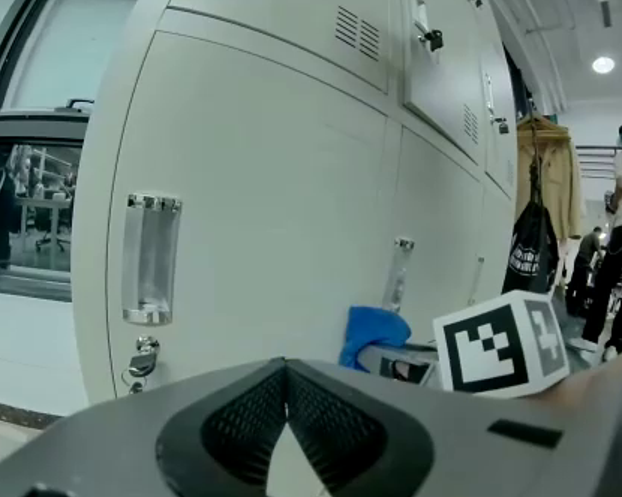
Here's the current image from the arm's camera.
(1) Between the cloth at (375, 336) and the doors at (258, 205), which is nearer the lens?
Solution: the doors
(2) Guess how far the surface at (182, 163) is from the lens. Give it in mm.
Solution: 155 mm
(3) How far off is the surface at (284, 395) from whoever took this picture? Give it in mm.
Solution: 99 mm
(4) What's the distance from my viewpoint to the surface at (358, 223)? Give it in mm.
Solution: 252 mm
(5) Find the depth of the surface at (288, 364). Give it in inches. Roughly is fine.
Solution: 4 in
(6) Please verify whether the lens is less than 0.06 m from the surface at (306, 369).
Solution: nope
